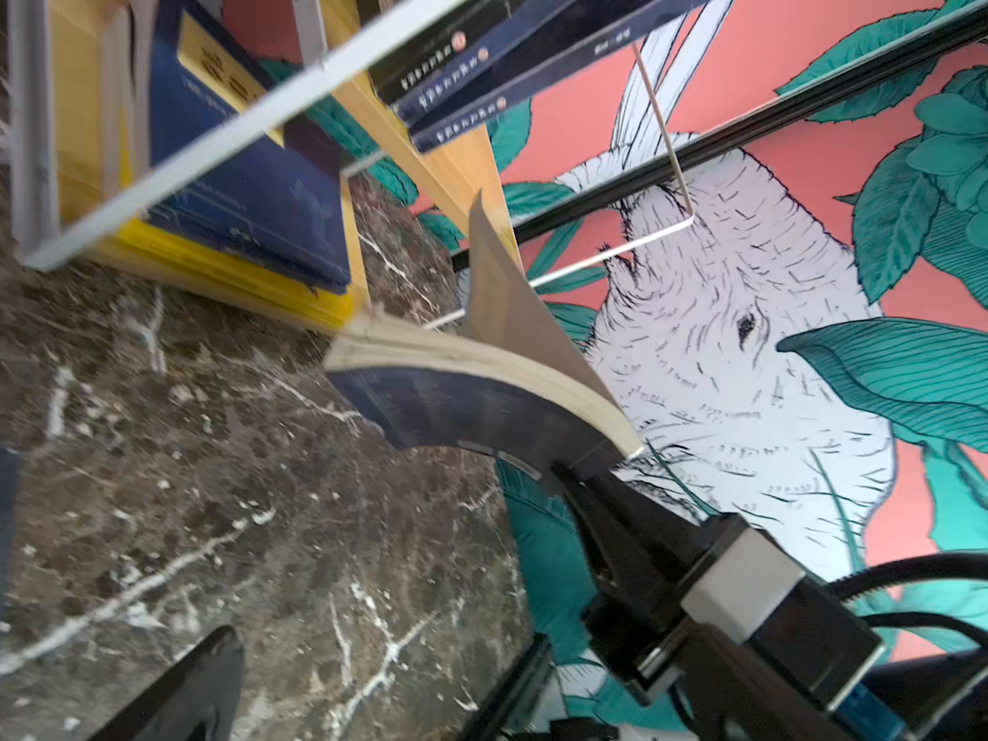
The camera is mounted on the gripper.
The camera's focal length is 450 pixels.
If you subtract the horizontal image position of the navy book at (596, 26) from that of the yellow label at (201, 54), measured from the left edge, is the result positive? no
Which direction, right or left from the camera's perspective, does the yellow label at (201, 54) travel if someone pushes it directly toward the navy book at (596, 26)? right
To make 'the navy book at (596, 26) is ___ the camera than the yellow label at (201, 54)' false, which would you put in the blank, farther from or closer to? farther from
